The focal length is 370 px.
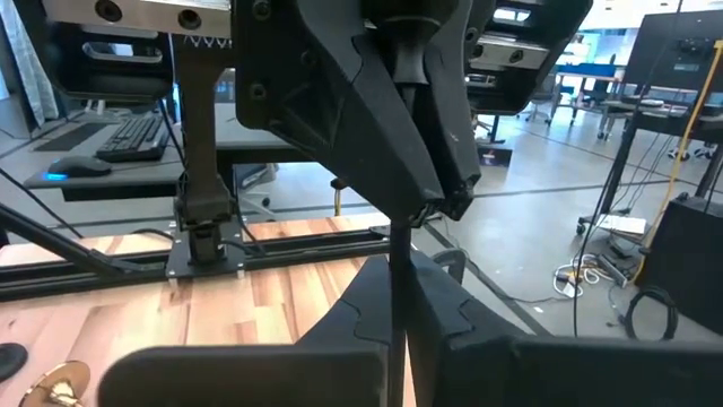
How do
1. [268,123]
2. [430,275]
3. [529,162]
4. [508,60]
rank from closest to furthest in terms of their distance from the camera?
1. [430,275]
2. [268,123]
3. [508,60]
4. [529,162]

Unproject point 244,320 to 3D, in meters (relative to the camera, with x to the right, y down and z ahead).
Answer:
(-0.162, 0.164, 0.522)

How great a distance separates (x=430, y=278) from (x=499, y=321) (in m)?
0.021

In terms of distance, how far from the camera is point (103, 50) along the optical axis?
130 mm

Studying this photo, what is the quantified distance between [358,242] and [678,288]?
1.999 metres

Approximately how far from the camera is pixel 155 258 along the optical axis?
0.621 metres

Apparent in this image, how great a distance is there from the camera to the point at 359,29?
0.099 metres

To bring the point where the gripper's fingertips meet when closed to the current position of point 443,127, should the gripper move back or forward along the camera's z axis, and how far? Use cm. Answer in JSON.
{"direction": "back", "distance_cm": 1.8}

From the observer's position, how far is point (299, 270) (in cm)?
64.1

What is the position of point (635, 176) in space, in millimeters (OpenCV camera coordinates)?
(2730, -280, 3568)

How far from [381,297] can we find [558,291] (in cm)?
228.7

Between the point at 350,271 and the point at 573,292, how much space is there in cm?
185.3

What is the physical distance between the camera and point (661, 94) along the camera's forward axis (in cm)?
223.6

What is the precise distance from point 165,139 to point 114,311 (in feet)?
2.074

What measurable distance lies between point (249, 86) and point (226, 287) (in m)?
0.531

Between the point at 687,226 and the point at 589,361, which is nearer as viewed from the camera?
the point at 589,361

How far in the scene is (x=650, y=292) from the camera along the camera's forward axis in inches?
68.90

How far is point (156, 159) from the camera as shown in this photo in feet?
3.036

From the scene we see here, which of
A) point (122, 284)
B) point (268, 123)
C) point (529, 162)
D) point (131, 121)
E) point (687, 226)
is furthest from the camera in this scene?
point (529, 162)

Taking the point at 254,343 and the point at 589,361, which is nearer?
the point at 589,361

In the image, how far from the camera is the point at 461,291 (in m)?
0.079

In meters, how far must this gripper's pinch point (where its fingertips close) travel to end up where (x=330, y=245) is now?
0.606

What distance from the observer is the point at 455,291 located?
79 millimetres

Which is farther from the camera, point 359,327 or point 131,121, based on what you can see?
point 131,121

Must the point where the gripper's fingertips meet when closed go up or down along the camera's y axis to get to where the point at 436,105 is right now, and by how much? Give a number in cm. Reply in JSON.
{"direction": "up", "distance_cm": 4.4}

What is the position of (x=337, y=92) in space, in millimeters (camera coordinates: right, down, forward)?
(-5, -28, 91)

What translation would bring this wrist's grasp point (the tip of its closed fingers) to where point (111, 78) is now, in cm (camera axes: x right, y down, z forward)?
(-9.9, -6.4, 2.1)
